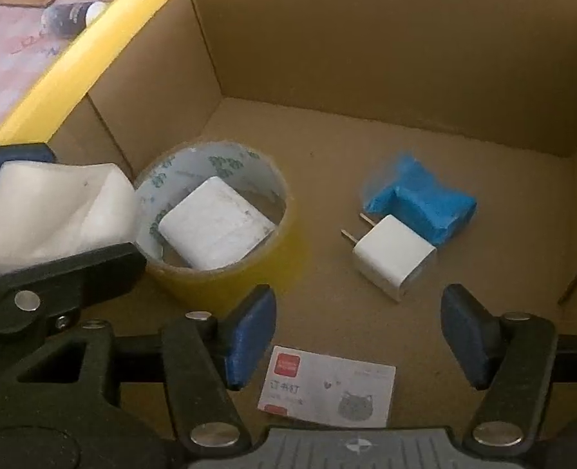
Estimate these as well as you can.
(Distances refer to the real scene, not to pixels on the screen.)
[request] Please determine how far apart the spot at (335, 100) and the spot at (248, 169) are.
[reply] Just about 80 mm.
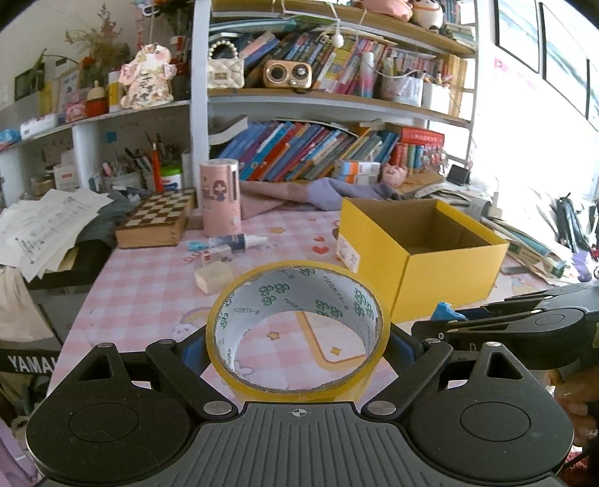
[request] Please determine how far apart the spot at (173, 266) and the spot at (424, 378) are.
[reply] Just about 506 mm.
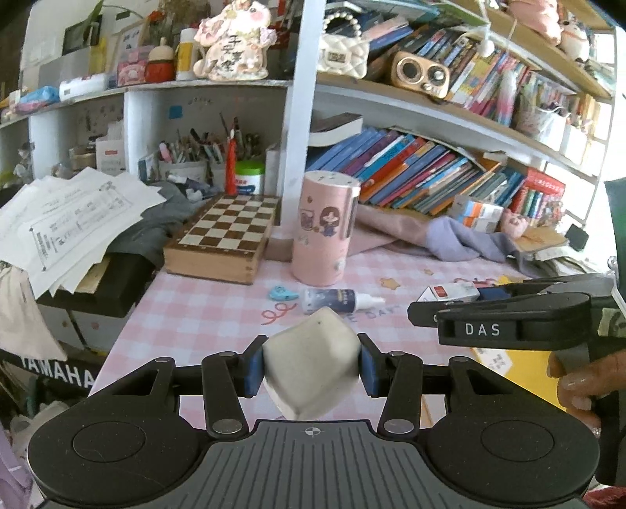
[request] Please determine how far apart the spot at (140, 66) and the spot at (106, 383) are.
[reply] Just about 665 mm.
